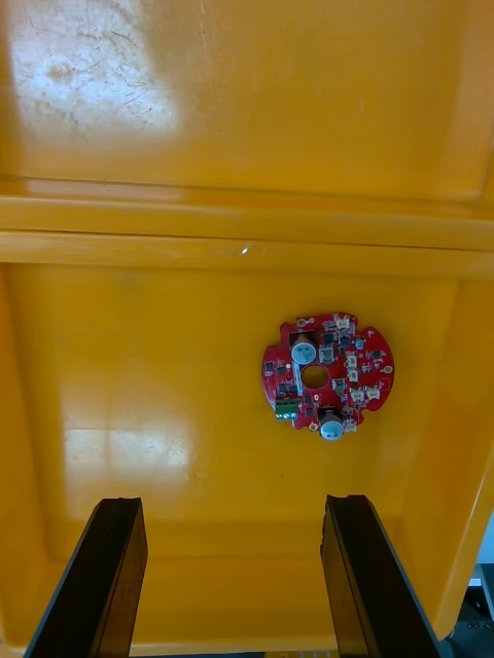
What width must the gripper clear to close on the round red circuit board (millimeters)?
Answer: 86 mm
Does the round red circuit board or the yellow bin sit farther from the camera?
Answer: the round red circuit board
